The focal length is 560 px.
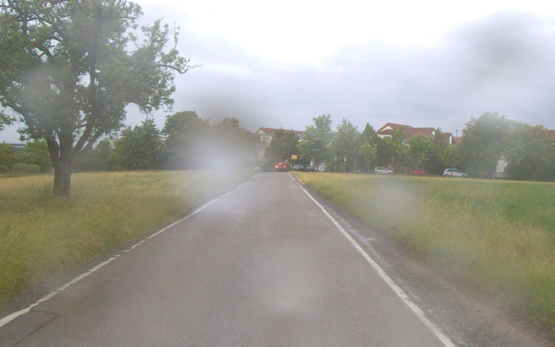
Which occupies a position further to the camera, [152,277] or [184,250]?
[184,250]

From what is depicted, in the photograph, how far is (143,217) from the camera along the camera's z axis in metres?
13.4

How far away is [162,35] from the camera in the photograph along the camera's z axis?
17446 mm

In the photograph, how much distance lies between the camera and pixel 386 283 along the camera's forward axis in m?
7.57

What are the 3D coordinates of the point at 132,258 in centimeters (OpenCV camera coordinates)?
(-237, 132, 917)

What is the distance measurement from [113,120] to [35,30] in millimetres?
4392

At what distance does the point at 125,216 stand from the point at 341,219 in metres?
7.17

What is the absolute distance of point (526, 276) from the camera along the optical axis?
6.36 m

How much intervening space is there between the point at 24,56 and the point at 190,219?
6738 millimetres

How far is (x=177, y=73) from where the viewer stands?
1848cm

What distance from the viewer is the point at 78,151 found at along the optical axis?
1989cm

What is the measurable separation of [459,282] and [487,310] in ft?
4.85

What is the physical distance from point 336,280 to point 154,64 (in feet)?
40.0

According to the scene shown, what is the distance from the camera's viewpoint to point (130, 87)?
18.4 metres

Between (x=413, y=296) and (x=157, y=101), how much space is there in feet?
45.9

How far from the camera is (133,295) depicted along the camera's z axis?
657cm

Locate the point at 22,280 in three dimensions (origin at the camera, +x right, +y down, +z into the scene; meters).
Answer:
(-3.31, 1.32, 7.30)

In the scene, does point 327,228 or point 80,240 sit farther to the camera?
point 327,228

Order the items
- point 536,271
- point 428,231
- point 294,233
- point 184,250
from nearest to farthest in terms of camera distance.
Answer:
1. point 536,271
2. point 184,250
3. point 428,231
4. point 294,233

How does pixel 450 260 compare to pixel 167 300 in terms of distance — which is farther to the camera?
pixel 450 260

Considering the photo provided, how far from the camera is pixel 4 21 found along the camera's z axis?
15687 millimetres

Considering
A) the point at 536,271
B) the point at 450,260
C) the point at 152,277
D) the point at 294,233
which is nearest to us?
the point at 536,271

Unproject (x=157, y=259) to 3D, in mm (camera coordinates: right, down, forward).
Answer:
(-1910, 1309, 8900)
